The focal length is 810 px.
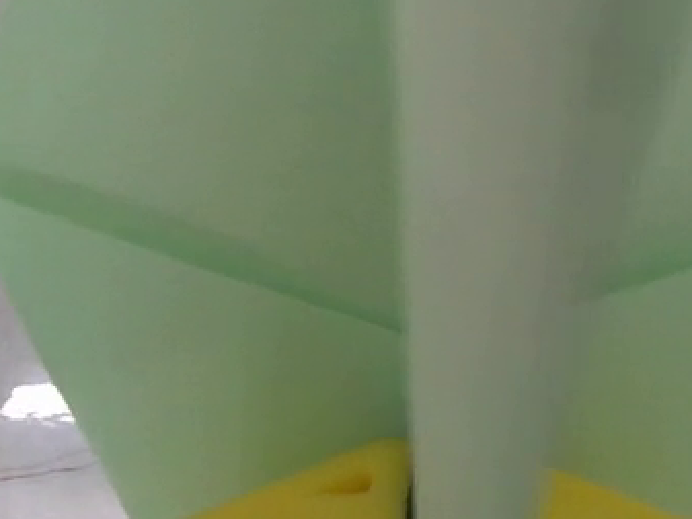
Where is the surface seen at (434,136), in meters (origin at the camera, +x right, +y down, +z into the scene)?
(0.010, -0.013, 0.087)

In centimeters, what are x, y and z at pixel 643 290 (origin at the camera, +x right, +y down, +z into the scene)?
(3.4, 0.4, 9.0)

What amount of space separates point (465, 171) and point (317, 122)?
0.017 m

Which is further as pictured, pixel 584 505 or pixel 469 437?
pixel 469 437

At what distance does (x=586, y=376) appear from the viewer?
0.310 feet

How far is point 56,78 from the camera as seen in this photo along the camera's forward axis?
86 millimetres

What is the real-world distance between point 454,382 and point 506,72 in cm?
3.6

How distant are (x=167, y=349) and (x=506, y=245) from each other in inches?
1.60

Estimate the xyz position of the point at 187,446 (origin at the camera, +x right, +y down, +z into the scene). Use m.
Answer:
(-0.019, 0.022, 0.101)

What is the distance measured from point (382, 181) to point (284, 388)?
0.090 feet

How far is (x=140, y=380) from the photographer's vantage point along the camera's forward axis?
98 millimetres

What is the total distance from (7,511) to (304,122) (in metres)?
0.062

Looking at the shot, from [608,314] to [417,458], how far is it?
2.7 cm

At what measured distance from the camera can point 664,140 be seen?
8.5 cm

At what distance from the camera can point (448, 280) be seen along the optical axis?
0.301ft

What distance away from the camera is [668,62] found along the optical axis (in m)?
0.082

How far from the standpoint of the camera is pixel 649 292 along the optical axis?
9.0 centimetres

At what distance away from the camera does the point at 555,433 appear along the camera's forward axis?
0.097 meters

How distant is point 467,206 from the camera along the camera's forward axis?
89 millimetres
